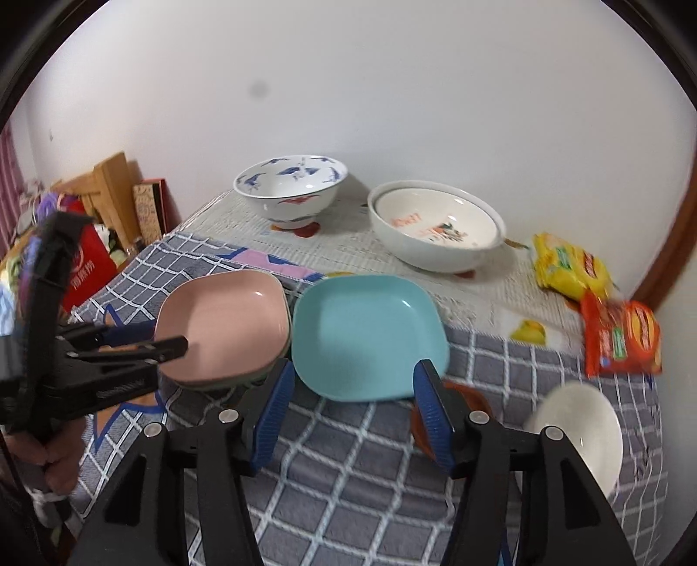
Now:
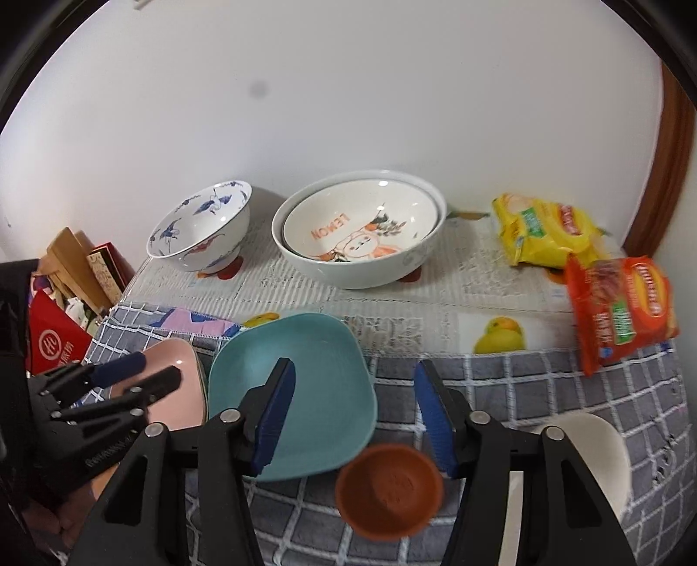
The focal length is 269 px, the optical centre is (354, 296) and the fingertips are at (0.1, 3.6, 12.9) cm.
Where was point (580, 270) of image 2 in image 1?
[593, 299]
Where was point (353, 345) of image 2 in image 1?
[430, 306]
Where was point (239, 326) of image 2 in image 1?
[321, 275]
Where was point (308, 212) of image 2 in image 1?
[395, 202]
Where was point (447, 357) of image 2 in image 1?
[491, 337]
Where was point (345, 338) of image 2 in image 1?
[423, 301]
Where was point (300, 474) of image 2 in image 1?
[368, 398]
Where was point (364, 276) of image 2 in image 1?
[438, 261]
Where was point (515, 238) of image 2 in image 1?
[548, 266]
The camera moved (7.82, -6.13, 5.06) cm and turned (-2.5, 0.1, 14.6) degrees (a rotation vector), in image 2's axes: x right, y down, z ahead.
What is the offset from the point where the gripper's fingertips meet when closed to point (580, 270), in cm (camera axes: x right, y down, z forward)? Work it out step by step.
Match in image 1: (593, 299)
Lens distortion: too large to triangulate
Depth ~ 20.3 cm
Right of the camera ~ 23.3 cm
Down from the camera ~ -2.7 cm
Offset = (right, down, depth) - fingertips = (23.3, -2.7, 20.3) - (0.1, 3.6, 12.9) = (23.2, -6.3, 7.4) cm
Between the fingers? no
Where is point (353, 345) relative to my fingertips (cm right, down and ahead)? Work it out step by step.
Match in image 1: (430, 306)
Lens distortion: small
With the camera's turn undone = (430, 306) rotated by (2.5, -0.1, -14.6) degrees = (428, 275)
Shift in x = 428 - 353 = 75 px
Pixels from centre = 428 - 354 = 74 px
Depth = (focal length * move right - pixels from centre * move ahead) / shift = (269 * 7.82 - 74 * 5.06) / 75 = (2103.58 - 374.44) / 75 = 1729.14 / 75 = 23.1 cm
Right of the camera = (x - centre x) * depth / focal length = (353 - 354) * 23.1 / 269 = -0.1 cm
Down from the camera = (y - centre y) * depth / focal length = (345 - 296) * 23.1 / 269 = 4.2 cm
Offset = (right, down, depth) - fingertips = (-0.1, 4.2, 23.1) - (0.1, 3.6, 12.9) = (-0.2, 0.6, 10.2) cm
Between the fingers? no
